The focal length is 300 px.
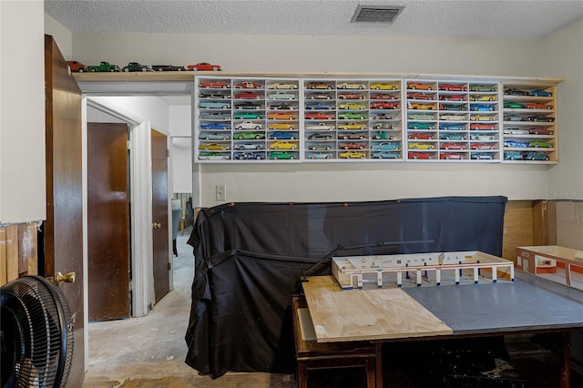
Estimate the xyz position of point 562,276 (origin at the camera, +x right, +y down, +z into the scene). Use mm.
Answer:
(1878, 571, 2055)

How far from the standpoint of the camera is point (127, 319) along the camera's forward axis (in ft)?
10.0

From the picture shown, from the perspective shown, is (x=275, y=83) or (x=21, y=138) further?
(x=275, y=83)

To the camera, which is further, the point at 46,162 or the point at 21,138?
the point at 46,162

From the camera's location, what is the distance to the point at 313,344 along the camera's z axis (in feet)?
5.08

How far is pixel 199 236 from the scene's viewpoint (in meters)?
2.13

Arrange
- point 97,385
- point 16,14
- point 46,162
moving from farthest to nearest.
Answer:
point 97,385, point 46,162, point 16,14

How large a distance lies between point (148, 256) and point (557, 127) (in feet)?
12.9

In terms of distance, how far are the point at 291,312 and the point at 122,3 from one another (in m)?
2.37

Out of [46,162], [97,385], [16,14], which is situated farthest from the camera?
[97,385]

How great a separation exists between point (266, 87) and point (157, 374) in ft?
7.29

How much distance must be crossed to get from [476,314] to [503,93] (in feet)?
5.76

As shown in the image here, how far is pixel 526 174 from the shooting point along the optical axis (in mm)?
2402

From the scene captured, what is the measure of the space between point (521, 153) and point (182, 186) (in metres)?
5.86

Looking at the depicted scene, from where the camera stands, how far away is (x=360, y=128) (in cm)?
220

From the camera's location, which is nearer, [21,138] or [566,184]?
[21,138]

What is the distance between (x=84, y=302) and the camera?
209cm

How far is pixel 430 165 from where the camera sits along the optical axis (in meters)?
2.35

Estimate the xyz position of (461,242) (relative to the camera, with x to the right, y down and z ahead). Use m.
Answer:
(1.32, 0.38, 2.31)

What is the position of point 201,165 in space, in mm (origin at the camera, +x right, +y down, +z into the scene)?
(-684, -219, 2262)

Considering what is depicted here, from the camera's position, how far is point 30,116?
3.86 ft

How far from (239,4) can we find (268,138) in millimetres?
889

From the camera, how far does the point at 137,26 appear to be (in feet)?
7.18
